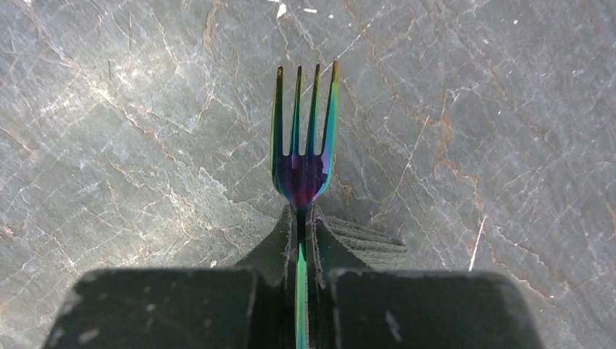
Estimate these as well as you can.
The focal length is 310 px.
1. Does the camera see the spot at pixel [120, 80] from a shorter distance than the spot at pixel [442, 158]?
yep
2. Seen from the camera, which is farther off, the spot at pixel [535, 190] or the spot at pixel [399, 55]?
Of the spot at pixel [535, 190] and the spot at pixel [399, 55], the one farther from the camera is the spot at pixel [535, 190].
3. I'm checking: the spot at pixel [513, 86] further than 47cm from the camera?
nope
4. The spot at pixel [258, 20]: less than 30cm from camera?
yep
